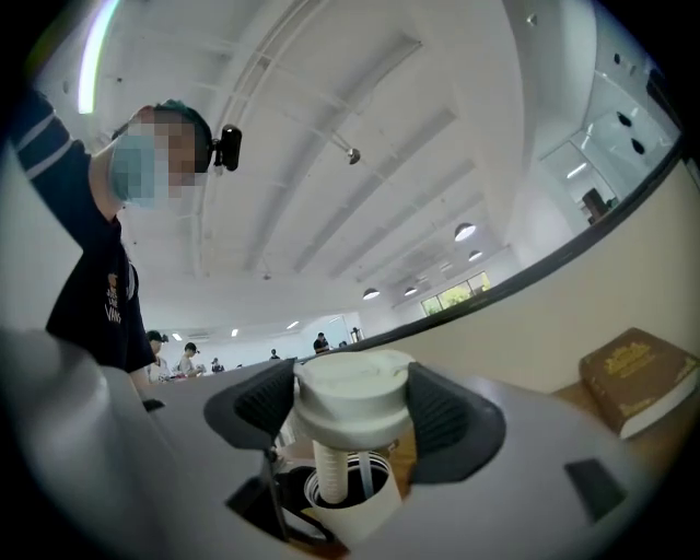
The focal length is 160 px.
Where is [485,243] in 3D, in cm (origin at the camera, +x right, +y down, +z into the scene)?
(499.0, -143.7, 516.2)

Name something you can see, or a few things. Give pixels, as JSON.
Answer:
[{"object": "lid", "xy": [352, 394]}]

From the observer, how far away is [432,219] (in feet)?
14.070

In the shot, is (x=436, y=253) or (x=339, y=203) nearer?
(x=339, y=203)

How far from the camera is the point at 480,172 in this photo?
292.6 centimetres

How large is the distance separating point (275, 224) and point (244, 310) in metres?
2.634

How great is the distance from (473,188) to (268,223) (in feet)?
16.589

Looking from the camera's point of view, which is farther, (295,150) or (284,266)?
(284,266)

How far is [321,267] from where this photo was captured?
5.317 m

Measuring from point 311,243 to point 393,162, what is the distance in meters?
2.769

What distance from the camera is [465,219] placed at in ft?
14.269

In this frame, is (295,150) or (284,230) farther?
(284,230)

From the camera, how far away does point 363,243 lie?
4860 millimetres

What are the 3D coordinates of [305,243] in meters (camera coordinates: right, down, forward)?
(-1.234, -1.002, 4.191)

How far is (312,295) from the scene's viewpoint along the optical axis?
211.53 inches

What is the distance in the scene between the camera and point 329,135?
1.880 meters

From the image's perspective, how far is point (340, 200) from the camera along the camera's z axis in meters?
3.289

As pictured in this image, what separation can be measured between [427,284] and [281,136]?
644.1 cm
